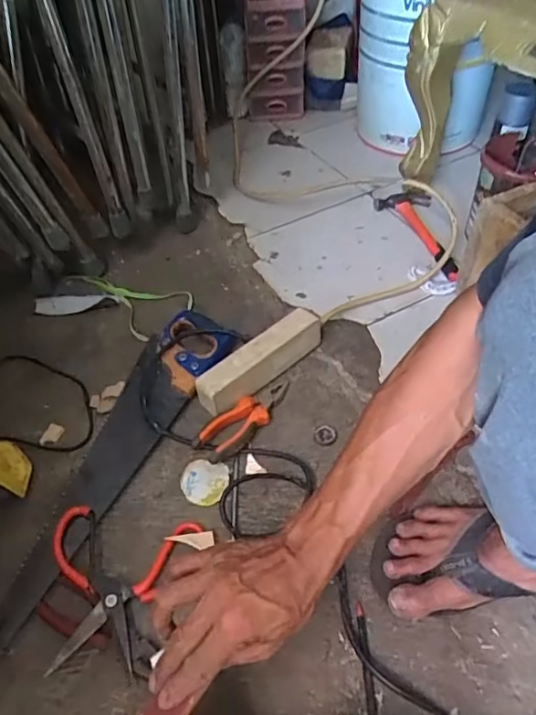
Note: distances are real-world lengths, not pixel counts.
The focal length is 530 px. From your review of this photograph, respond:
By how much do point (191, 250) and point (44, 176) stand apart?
27.9 centimetres

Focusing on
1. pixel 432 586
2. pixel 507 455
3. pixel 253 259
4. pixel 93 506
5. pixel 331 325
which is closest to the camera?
pixel 507 455

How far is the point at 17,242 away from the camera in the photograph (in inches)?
31.83

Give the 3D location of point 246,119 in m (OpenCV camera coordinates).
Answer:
(-0.051, -0.571, 1.277)

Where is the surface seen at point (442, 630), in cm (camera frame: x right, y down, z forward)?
(17.6, 27.5, 53.8)

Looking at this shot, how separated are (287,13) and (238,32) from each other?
0.412ft

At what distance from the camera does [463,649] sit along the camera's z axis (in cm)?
52.8

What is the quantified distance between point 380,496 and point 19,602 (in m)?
0.403

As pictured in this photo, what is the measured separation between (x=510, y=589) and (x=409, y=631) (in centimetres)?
10.8

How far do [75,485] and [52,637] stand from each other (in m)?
0.166

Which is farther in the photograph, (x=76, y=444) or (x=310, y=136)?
(x=310, y=136)

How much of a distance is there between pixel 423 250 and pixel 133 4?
58.2 centimetres

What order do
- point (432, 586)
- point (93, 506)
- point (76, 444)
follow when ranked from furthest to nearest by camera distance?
point (76, 444), point (93, 506), point (432, 586)

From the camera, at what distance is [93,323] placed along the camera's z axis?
83.6 cm

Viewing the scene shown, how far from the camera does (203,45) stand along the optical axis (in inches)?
51.39

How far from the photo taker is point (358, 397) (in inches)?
29.04

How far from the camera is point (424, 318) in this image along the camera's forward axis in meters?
0.816

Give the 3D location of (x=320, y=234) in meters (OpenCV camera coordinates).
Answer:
(0.096, -0.222, 0.964)

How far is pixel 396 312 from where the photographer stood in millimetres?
825

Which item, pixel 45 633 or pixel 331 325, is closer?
pixel 45 633

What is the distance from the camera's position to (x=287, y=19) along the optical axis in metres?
1.155

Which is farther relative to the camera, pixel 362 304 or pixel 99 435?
pixel 362 304

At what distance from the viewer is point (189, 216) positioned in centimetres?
99.3
